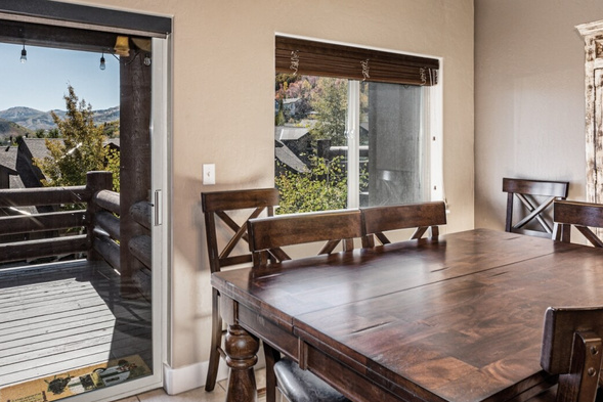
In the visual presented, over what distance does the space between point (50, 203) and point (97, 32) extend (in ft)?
2.95

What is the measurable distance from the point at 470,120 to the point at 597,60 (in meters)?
1.17

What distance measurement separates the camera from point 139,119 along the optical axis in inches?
102

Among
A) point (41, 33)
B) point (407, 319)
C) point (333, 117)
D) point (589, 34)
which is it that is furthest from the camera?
point (333, 117)

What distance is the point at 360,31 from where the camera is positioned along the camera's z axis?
3.13 meters

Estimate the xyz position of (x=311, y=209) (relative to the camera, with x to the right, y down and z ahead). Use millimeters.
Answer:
(72, 43, 3268)

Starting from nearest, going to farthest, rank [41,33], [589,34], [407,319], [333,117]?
[407,319] < [41,33] < [589,34] < [333,117]

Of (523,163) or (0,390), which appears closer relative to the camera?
(0,390)

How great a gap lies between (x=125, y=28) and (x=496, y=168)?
2.80 m

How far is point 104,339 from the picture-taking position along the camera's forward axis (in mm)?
2640

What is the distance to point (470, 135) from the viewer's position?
3.78m

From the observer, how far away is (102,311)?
2.63 metres

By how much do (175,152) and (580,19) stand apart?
107 inches

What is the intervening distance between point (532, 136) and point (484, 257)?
1838 millimetres

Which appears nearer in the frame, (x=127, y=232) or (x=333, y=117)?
(x=127, y=232)

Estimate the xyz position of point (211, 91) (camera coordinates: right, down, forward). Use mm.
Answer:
(-500, -617, 2608)

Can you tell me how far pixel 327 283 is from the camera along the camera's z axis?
1586mm

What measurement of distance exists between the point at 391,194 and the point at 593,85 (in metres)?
1.53

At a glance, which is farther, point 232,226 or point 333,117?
point 333,117

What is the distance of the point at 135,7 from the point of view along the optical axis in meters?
2.35

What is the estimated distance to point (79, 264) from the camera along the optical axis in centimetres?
252

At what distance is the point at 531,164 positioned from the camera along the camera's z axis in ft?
11.2

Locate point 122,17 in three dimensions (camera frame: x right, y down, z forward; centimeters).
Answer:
(-91, -94, 236)
